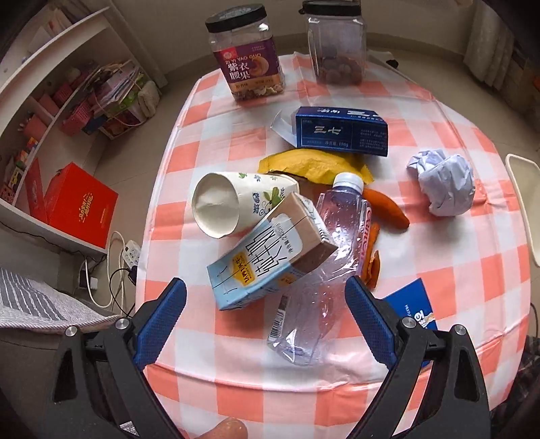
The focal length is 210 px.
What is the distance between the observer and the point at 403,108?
246 millimetres

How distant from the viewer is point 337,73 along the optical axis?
0.279 metres

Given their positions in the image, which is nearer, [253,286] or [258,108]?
[253,286]

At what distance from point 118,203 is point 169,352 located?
2.522 ft

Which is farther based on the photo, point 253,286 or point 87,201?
point 87,201

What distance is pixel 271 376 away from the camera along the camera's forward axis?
174 millimetres

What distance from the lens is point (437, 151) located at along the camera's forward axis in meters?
0.189

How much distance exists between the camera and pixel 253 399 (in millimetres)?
166

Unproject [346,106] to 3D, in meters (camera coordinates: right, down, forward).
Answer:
(0.125, -0.182, 0.269)

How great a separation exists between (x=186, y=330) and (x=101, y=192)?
0.770m

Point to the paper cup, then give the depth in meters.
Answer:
(236, 202), 0.151 meters

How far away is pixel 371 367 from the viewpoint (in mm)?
152

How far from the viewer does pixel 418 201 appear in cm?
19.9

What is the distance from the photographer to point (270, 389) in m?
0.167

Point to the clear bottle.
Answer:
(323, 270)

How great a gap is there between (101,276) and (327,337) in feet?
2.753

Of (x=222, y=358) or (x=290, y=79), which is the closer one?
(x=222, y=358)

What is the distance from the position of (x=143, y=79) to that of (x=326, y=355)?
52.16 inches

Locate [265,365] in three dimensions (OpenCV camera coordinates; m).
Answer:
(0.000, 0.147, 0.179)
